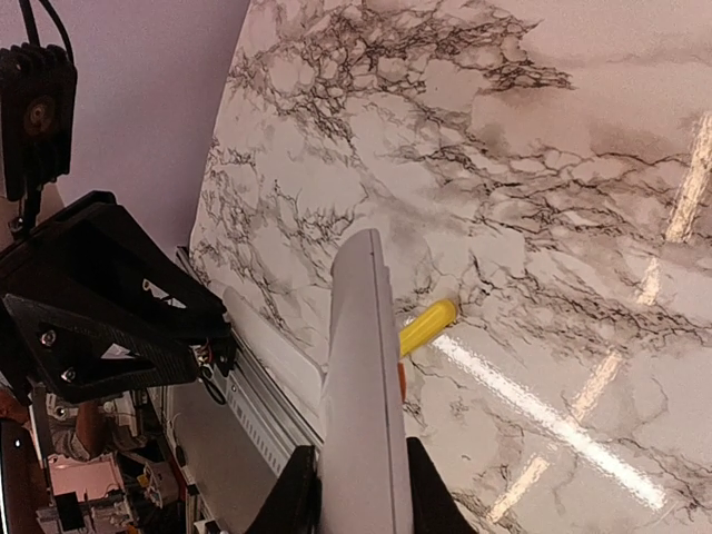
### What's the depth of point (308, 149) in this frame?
39.9 centimetres

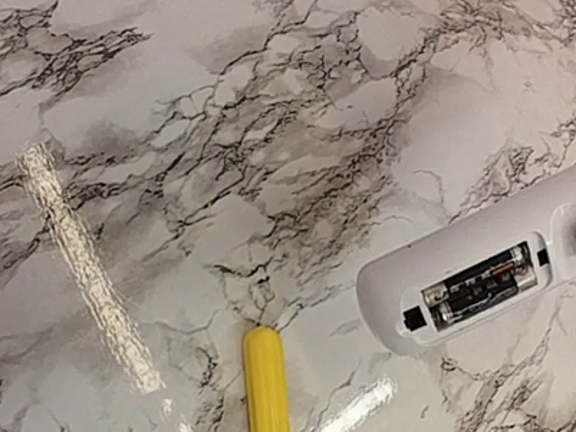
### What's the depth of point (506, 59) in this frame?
38.8 centimetres

